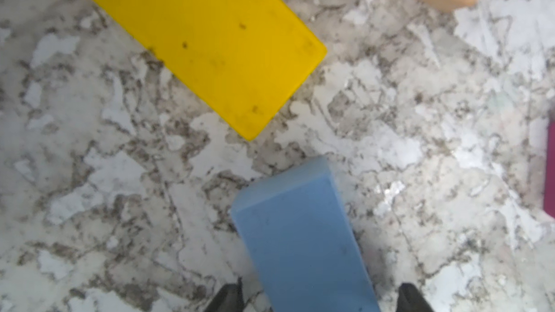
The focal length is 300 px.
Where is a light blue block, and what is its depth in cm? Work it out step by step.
Pixel: (288, 215)
Edges: (266, 293), (360, 256)
Span in pixels = sqrt((360 - 266)^2 + (293 - 256)^2) = 101 px
Real span: about 2.8 cm
Distance from the camera = focal length * real span / span in pixels = 300 * 2.8 / 101 = 8.3 cm
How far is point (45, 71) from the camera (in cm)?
8.5
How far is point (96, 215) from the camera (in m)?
0.095
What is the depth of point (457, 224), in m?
0.104
